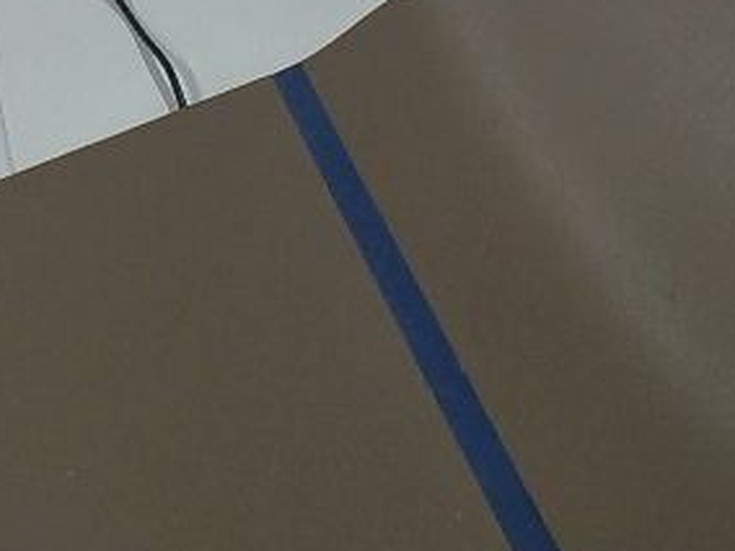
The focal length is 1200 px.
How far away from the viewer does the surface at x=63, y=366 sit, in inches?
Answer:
13.2 inches
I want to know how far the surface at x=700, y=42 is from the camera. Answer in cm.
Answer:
37.0 centimeters
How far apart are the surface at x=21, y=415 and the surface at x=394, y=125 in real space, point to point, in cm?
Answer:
13.8 centimeters
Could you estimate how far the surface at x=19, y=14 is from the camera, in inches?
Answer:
23.1 inches
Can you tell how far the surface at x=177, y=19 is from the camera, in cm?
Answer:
56.8 centimeters
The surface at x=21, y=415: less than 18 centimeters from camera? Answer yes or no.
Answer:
no
